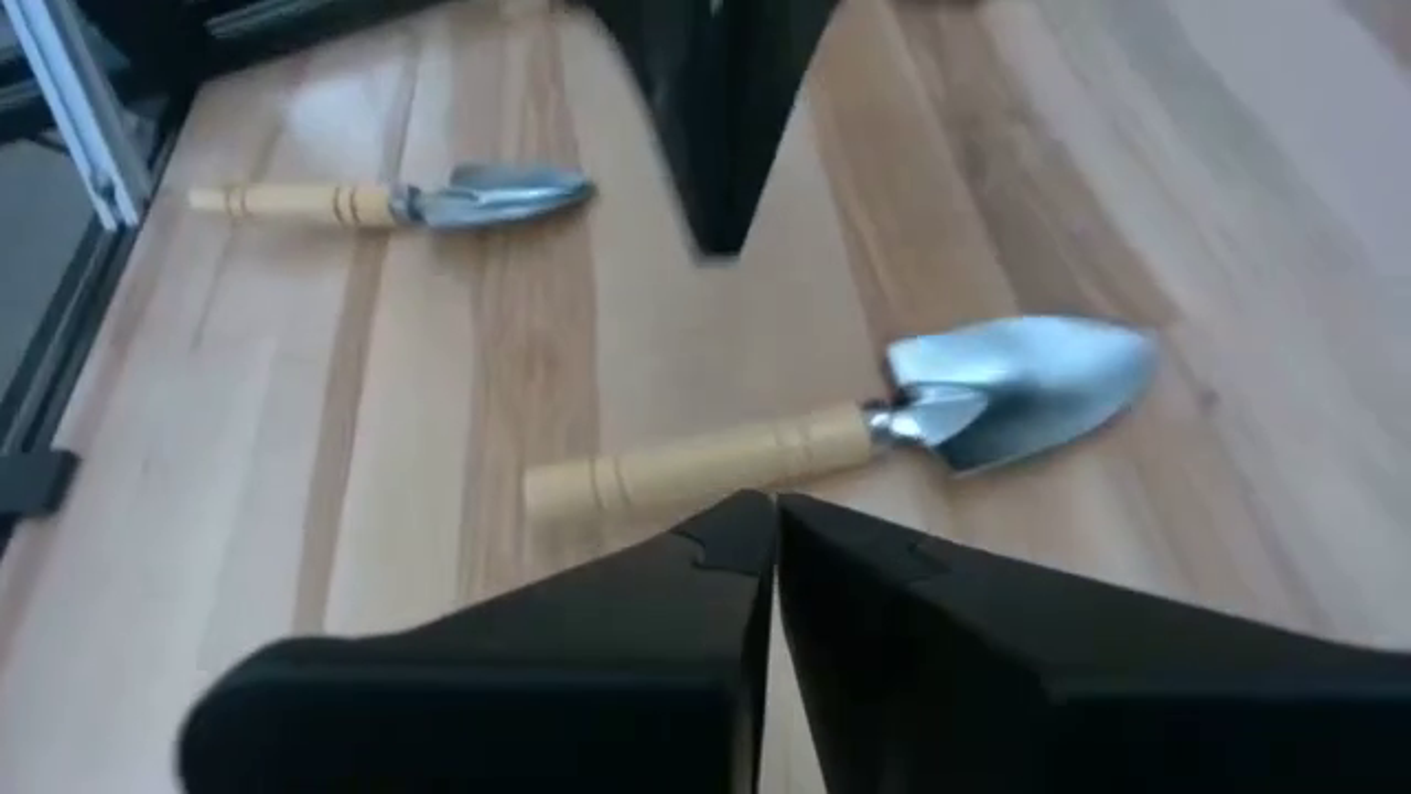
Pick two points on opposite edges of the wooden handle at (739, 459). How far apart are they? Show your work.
True size ≈ 10.3 cm
Opposite edges: (526, 503), (868, 434)
Size in pixels = sqrt((868 - 526)^2 + (503 - 434)^2) = 349 px
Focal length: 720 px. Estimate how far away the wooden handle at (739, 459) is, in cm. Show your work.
Depth = focal length * true size / size in pixels = 720 * 10.3 / 349 = 21.2 cm
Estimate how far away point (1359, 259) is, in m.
0.19
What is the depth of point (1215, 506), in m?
0.17
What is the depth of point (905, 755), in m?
0.06
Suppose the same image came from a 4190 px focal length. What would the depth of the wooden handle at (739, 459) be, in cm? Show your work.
Depth = focal length * true size / size in pixels = 4190 * 10.3 / 349 = 123.7 cm
